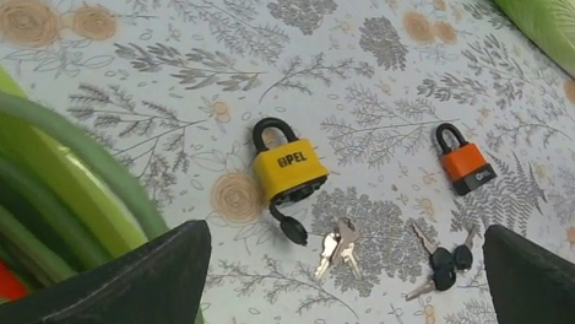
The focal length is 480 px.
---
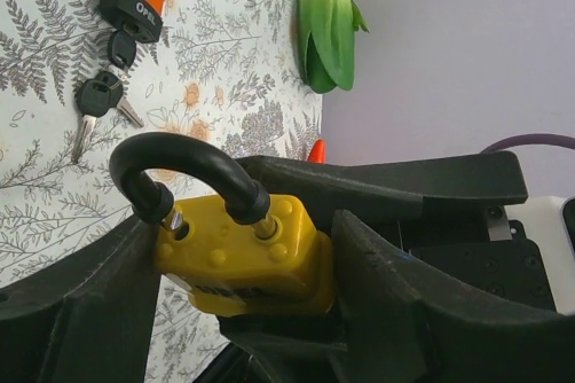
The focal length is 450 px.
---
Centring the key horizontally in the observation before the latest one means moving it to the left.
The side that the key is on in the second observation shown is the left.
